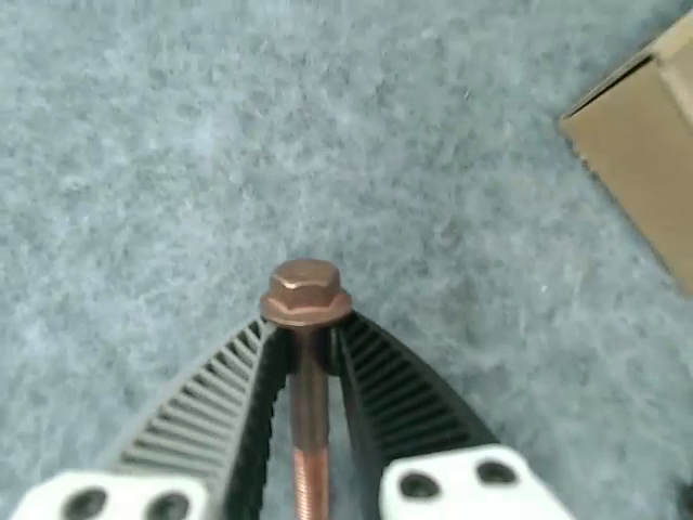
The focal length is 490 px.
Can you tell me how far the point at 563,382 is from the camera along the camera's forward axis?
141 millimetres

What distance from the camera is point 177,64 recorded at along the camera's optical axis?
0.143 metres

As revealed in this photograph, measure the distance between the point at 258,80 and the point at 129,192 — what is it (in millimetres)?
49

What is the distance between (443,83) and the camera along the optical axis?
0.151 meters

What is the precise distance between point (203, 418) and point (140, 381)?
0.050 metres

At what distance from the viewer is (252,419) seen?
90mm

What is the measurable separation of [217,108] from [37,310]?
74 mm

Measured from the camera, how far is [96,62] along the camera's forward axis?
14.1 cm

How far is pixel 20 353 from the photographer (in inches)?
5.04

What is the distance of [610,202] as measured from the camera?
0.494 ft

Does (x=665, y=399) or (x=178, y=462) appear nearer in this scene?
(x=178, y=462)

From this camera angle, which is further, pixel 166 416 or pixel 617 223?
pixel 617 223

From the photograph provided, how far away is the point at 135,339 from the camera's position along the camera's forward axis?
13.1 centimetres

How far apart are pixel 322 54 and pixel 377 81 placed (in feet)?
0.061

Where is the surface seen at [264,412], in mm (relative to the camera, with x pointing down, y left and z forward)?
(30, 16, 98)

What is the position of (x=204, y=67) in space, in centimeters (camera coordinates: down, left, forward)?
(-5.8, 4.2, 14.4)

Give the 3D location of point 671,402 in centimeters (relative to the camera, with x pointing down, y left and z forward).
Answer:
(4.1, -9.6, 14.4)

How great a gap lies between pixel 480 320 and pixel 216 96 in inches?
3.96

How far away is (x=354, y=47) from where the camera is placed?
0.490 ft

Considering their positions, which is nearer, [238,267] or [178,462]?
[178,462]

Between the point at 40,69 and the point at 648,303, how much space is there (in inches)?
7.49
